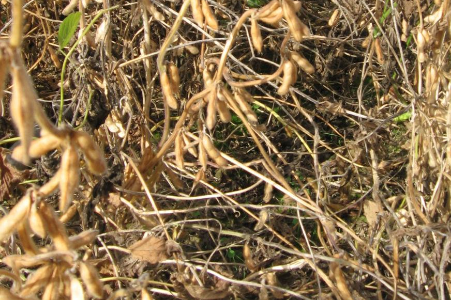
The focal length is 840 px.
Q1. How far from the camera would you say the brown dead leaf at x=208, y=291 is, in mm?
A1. 1013 mm

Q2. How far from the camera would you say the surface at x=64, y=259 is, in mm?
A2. 832 mm

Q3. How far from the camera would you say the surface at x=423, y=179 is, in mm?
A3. 1193 mm

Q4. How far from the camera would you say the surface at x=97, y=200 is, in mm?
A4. 1085 mm

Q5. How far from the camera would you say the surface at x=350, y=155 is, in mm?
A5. 1284 mm

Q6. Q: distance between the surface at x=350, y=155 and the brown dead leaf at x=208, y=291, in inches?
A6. 14.1 in

